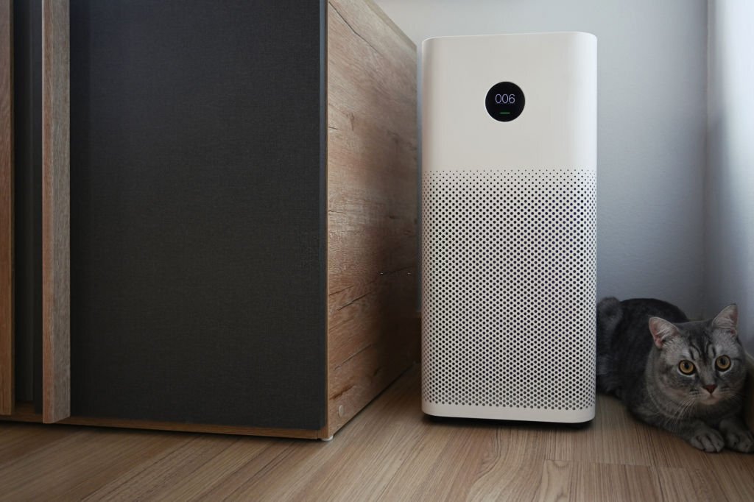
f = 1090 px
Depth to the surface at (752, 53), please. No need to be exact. I'd say 149 centimetres.
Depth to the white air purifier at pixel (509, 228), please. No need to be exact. I'd say 147 centimetres.
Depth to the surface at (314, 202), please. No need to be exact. I'd say 138 centimetres.
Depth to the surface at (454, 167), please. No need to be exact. I'd say 147 centimetres.
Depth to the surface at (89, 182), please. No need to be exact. I'd say 144 centimetres.
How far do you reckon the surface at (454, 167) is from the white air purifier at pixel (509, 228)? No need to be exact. Straight line: 11 centimetres.
